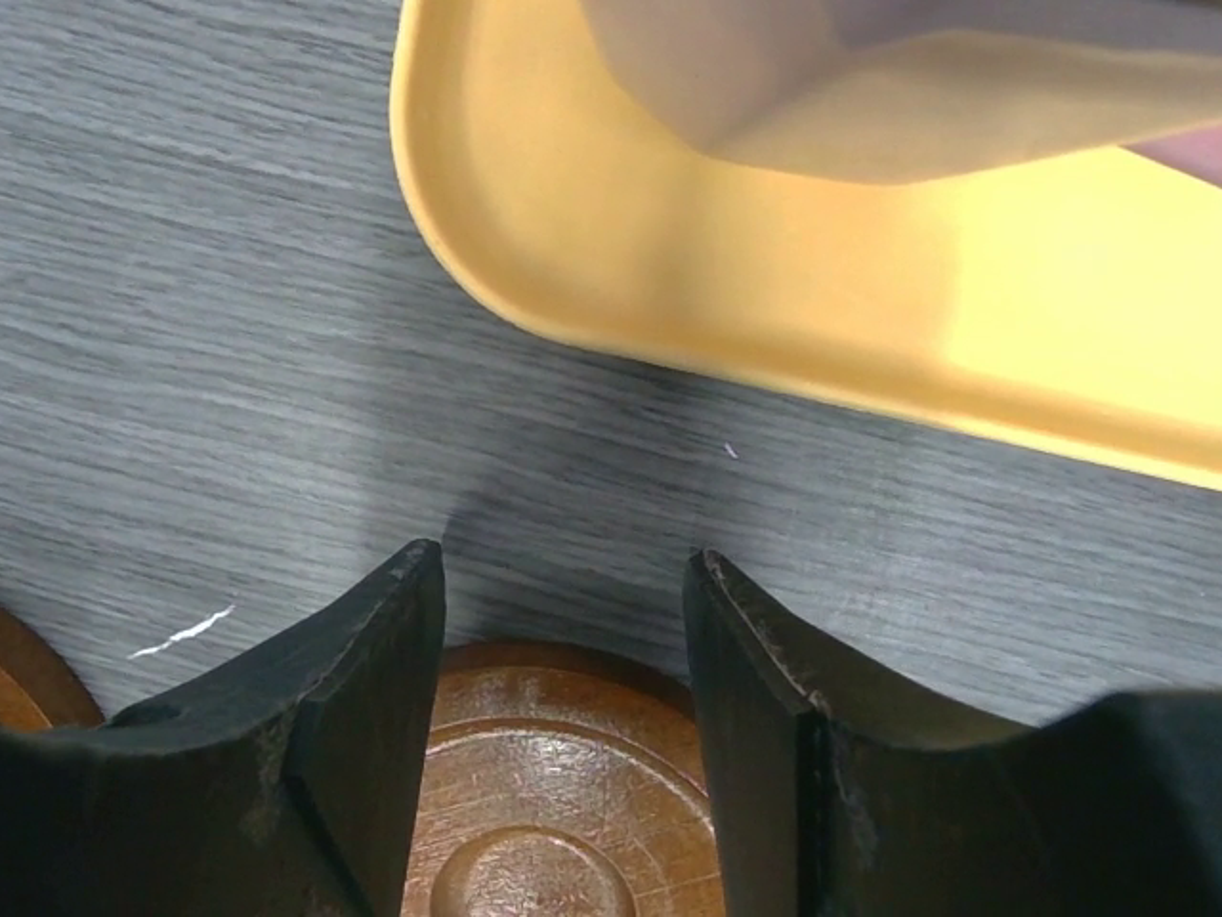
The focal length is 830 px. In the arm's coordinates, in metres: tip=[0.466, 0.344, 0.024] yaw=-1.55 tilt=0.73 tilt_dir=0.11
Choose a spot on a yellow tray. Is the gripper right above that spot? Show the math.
Yellow tray: pixel (1074, 306)
Going straight down, the gripper lands at: (563, 562)
Gap right in the image: about 0.085 m
Gap up in the image: about 0.046 m
Image right, in the arm's axes = (cos(yaw), sin(yaw)) = (cos(-1.55), sin(-1.55)) = (0.021, -1.000)
Image up, in the arm's axes = (-sin(yaw), cos(yaw)) = (1.000, 0.021)
Move = gap right * image right + gap up * image up = 0.085 * (0.021, -1.000) + 0.046 * (1.000, 0.021) = (0.048, -0.084) m
Goal = tip + move = (0.466, 0.344) + (0.048, -0.084) = (0.514, 0.260) m
Distance to move = sqrt(0.048^2 + (-0.084)^2) = 0.097 m
Lined up (within 0.02 m)? 0.097 >= 0.02, so no
